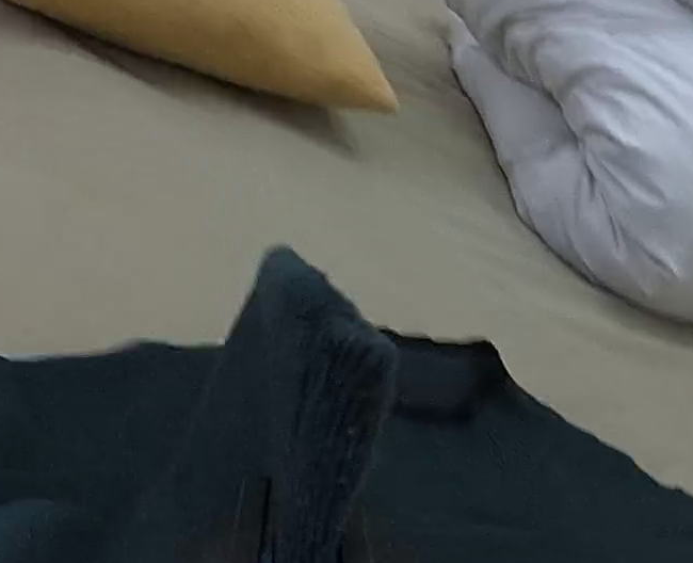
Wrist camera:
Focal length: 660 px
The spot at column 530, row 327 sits 17.6 inches from the camera.
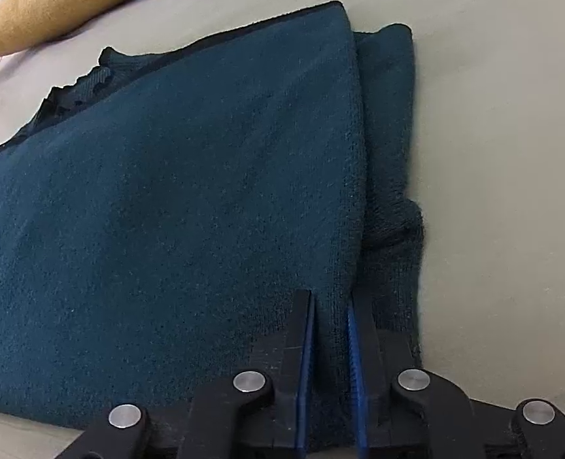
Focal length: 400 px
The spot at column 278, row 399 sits 3.0 inches from the camera.
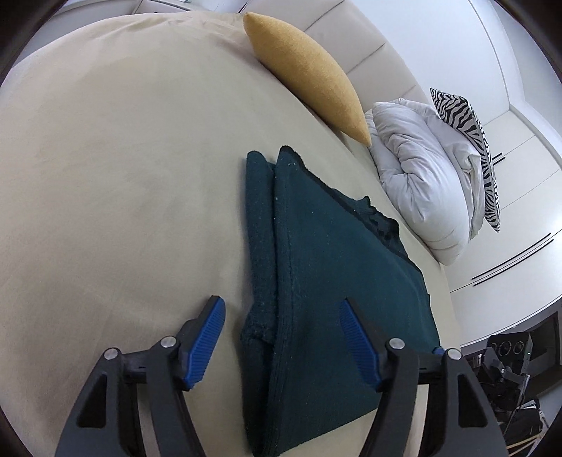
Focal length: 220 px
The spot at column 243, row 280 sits 5.2 inches from the camera.
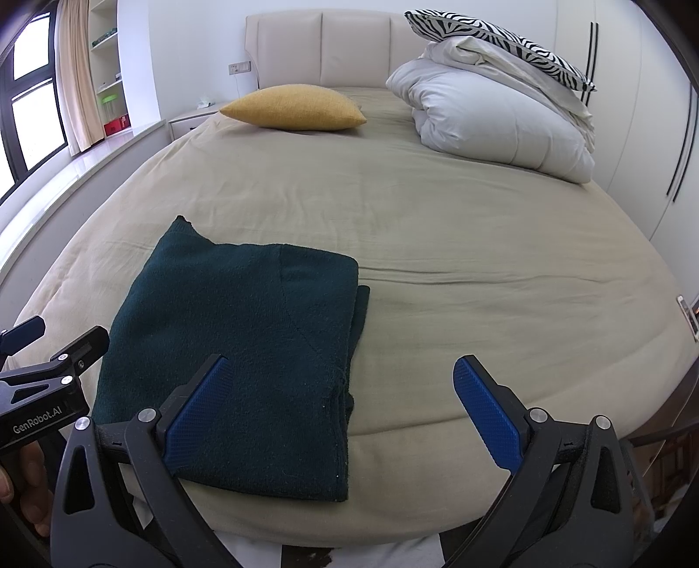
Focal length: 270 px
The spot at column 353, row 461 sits 6.6 inches from the camera.
